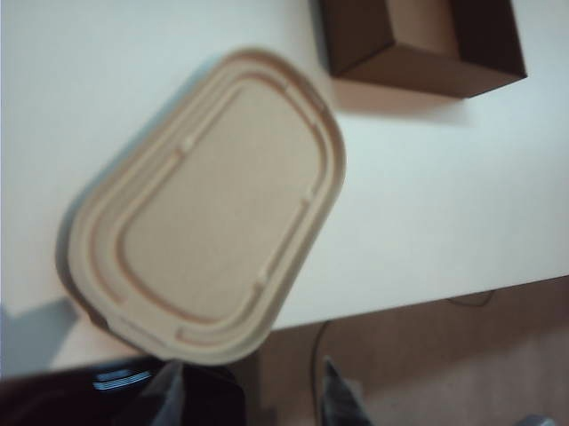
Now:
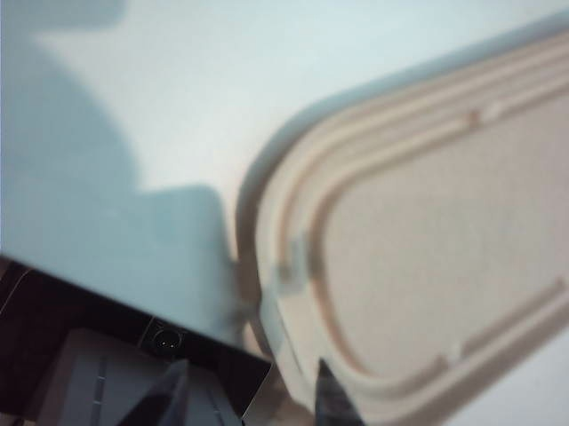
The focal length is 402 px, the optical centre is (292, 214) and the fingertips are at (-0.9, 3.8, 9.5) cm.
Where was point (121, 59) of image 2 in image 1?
out of view
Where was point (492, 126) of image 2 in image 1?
[193, 151]
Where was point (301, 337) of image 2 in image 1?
[155, 326]
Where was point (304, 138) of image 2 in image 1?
[74, 221]
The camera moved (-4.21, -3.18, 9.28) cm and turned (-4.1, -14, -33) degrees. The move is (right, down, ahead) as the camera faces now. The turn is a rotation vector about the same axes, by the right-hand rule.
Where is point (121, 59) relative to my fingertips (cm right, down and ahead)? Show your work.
Match in image 1: out of view, so can't triangulate
Depth ≈ 11.1 cm
Right of the camera = (x − centre x) × depth / focal length = (121 − 292) × 11.1 / 402 = -4.7 cm
Down from the camera = (y − centre y) × depth / focal length = (59 − 214) × 11.1 / 402 = -4.3 cm
From the fingertips = (right, down, depth) − fingertips = (-4.7, -4.3, 11.1) − (-0.9, 3.8, 9.5) = (-3.8, -8.1, 1.6) cm
Would the fingertips close on that exact spot? no
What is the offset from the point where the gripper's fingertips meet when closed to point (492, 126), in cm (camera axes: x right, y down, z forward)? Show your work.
Match in image 1: (193, 151)
Lens distortion: small
With the camera's turn undone = (193, 151) rotated by (4.1, 14, 33) degrees = (345, 107)
Disparity in x = 345 − 492 = -147 px
Pixels from centre = 345 − 292 = 53 px
Depth = (focal length × move right − pixels from centre × move ahead) / disparity = (402 × (-4.21) − 53 × 9.28) / (-147) = (-1692.42 − 491.84) / (-147) = -2184.26 / (-147) = 14.9 cm
Right of the camera = (x − centre x) × depth / focal length = (492 − 292) × 14.9 / 402 = 7.4 cm
Down from the camera = (y − centre y) × depth / focal length = (126 − 214) × 14.9 / 402 = -3.3 cm
From the fingertips = (right, down, depth) − fingertips = (7.4, -3.3, 14.9) − (-0.9, 3.8, 9.5) = (8.3, -7.1, 5.4) cm
Would the fingertips close on that exact spot? no
